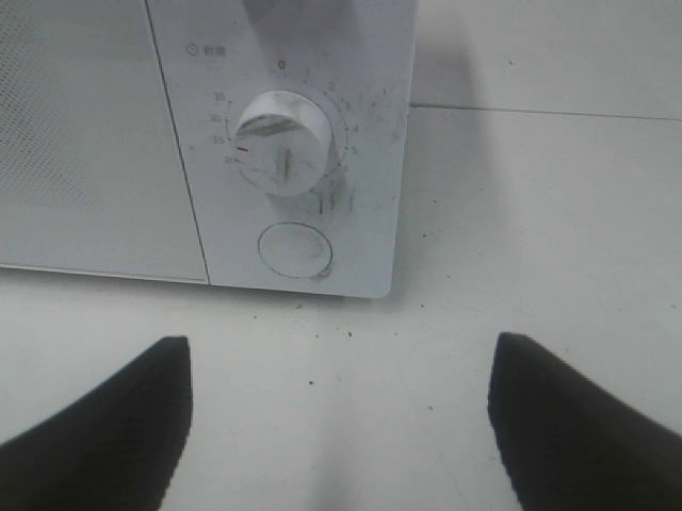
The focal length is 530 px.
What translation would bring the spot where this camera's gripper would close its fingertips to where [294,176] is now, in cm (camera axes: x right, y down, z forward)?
(-1.8, -5.4, 8.4)

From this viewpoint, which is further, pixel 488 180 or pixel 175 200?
pixel 488 180

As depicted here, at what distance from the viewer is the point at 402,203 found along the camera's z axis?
362 mm

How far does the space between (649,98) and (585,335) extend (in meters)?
0.320

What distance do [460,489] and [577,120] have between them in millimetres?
349

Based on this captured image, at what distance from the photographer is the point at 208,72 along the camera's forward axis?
0.199m

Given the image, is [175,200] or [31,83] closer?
[31,83]

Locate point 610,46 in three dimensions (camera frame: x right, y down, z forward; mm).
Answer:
(296, -207, 590)

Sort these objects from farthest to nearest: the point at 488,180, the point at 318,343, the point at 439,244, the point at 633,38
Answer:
the point at 633,38 → the point at 488,180 → the point at 439,244 → the point at 318,343

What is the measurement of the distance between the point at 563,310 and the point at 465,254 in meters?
0.063

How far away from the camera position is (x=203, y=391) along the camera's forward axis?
248 mm

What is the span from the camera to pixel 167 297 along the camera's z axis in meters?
0.293

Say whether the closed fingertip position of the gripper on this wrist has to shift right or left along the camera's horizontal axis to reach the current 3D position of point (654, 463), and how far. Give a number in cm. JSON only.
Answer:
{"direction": "right", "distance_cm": 4.1}

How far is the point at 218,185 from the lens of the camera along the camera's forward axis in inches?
9.18

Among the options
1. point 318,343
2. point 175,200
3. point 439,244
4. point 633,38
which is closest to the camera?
point 175,200

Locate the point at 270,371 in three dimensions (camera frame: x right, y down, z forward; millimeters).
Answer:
(-34, 65, 256)

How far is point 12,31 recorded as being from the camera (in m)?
0.199

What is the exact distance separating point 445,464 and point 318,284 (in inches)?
3.93

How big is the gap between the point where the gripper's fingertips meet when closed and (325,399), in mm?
132

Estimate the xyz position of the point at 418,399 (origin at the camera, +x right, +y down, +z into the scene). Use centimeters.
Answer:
(3.6, 7.6, 24.5)

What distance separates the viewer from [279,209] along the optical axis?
0.238 meters

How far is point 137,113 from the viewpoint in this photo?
0.215m

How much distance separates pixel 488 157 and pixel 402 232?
119 millimetres

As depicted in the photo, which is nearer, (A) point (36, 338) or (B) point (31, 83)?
(B) point (31, 83)

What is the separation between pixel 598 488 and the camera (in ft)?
0.256

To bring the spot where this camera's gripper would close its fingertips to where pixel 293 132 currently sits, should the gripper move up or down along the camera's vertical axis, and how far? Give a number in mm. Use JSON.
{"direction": "up", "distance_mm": 68}

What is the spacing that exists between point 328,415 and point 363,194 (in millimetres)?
100
